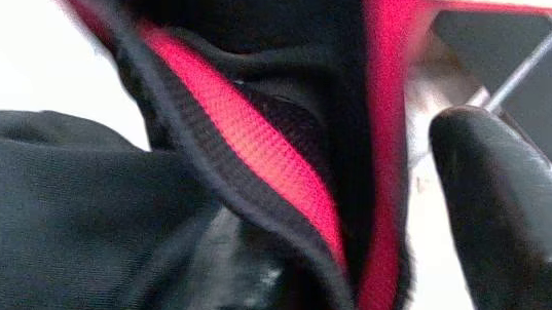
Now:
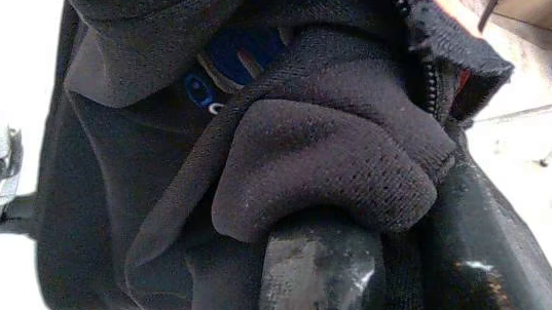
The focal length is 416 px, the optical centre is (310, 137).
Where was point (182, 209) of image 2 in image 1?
on the gripper
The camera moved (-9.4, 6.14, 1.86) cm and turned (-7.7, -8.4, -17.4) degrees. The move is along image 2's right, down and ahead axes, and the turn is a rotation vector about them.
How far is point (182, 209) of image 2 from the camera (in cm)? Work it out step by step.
Match in image 1: it moves with the camera, so can't triangulate
Depth by eye ≈ 10.6 cm
